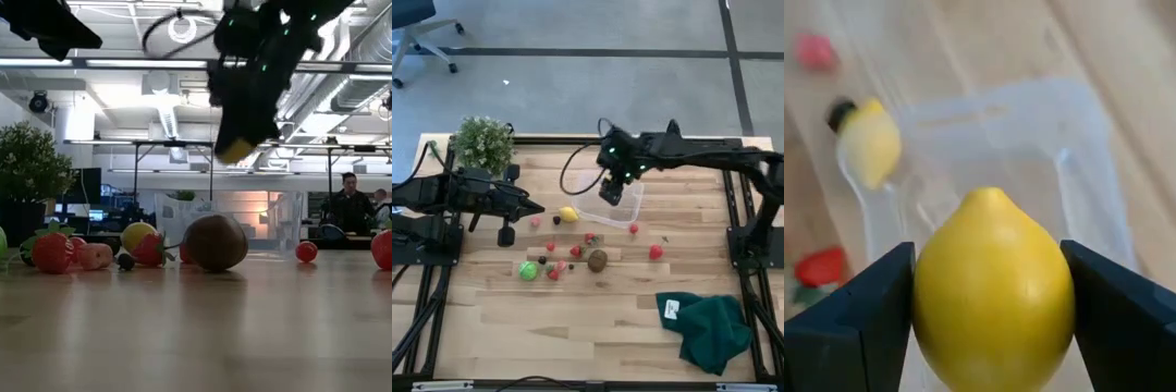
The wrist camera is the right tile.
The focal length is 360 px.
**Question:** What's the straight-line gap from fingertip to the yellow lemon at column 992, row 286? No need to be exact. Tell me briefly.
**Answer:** Around 3 centimetres, I'd say.

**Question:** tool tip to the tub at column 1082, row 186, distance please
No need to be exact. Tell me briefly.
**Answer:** That's about 17 centimetres.

